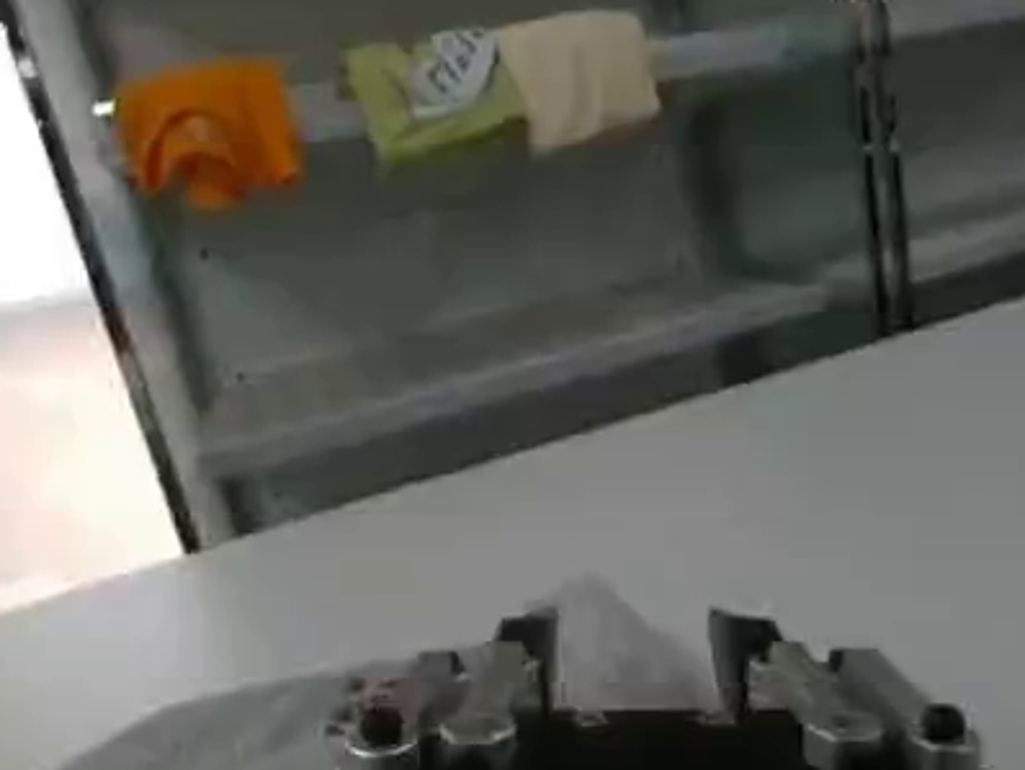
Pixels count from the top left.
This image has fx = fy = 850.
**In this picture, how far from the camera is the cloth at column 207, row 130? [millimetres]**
938 mm

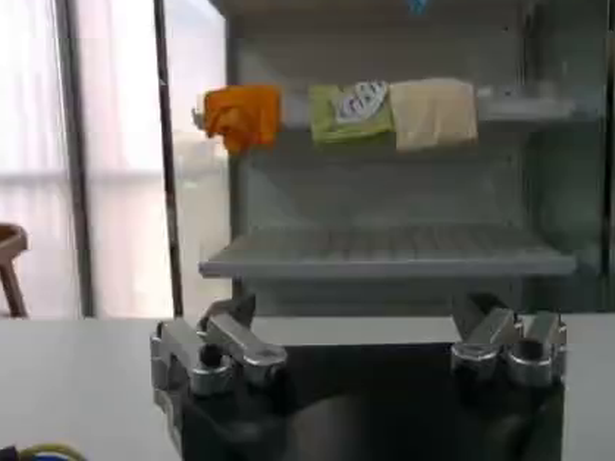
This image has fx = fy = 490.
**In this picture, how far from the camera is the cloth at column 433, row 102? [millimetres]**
1122 mm

